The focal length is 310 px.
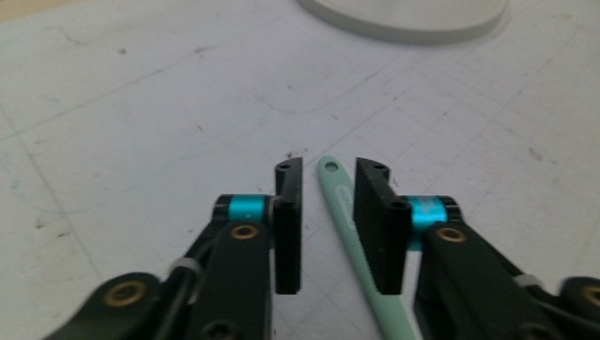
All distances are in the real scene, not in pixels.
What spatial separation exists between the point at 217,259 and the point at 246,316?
16 mm

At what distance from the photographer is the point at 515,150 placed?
18.4 centimetres

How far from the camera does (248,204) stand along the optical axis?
0.08 m

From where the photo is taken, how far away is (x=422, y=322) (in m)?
0.07

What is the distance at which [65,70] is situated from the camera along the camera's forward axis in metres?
0.21

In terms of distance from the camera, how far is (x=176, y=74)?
210 millimetres

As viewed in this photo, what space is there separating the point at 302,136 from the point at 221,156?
0.05 metres

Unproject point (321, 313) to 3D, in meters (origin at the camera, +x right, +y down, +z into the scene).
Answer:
(0.009, 0.059, 0.126)

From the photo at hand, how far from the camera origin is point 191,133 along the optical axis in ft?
0.59

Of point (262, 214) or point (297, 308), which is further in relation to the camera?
point (297, 308)

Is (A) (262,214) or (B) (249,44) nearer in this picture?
(A) (262,214)

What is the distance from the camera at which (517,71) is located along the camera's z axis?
0.759 feet

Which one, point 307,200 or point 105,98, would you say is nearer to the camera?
point 307,200

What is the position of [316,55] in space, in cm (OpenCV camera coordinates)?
(1.2, -8.6, 23.0)

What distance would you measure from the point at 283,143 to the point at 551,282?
14.5 cm

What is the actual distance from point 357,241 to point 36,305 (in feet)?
0.45

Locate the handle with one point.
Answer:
(347, 206)

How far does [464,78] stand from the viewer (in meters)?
0.22
